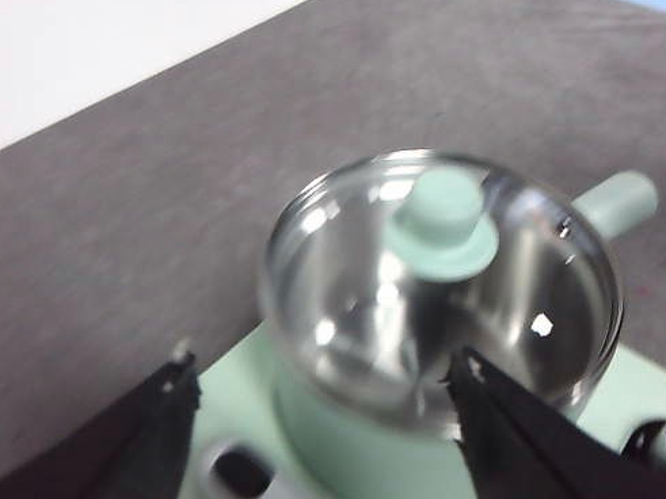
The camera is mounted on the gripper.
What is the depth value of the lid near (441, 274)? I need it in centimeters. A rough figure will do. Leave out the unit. 25
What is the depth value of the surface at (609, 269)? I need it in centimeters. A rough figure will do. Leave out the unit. 27
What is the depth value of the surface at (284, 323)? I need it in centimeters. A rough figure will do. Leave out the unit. 27
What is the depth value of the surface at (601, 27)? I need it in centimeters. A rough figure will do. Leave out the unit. 74
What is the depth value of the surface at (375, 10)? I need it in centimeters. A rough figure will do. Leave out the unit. 79
